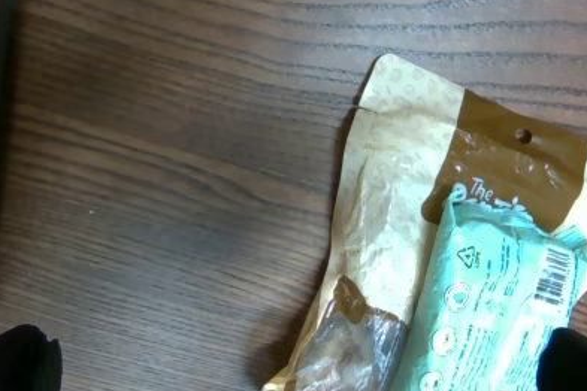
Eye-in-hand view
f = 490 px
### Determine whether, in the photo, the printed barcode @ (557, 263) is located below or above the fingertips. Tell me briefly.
In the photo, the printed barcode @ (557, 263) is above the fingertips.

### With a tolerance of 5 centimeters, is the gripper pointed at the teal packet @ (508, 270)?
No.

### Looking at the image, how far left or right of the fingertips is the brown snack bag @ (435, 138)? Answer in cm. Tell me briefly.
Roughly 6.8 centimeters right.

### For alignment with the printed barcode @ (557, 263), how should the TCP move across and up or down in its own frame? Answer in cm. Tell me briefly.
Move the gripper 12.3 centimeters right and 5.4 centimeters down.

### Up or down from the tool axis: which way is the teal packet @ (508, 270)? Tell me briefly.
Shift down.

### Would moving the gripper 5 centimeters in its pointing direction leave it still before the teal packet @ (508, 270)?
Yes.

